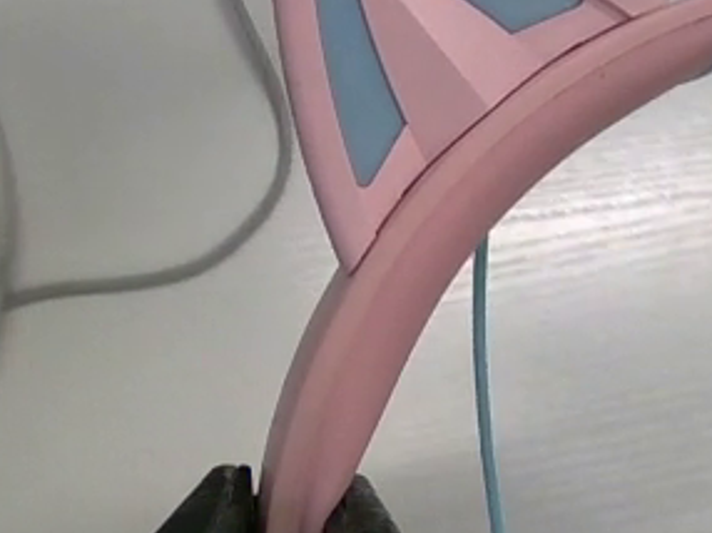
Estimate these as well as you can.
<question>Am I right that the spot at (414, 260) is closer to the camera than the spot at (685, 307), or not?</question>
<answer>Yep</answer>
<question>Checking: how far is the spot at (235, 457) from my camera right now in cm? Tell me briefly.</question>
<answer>Measured from the camera, the spot at (235, 457) is 31.0 centimetres away.</answer>
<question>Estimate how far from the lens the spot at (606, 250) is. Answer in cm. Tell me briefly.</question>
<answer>Relative to the camera, the spot at (606, 250) sits at a depth of 33.3 centimetres.</answer>
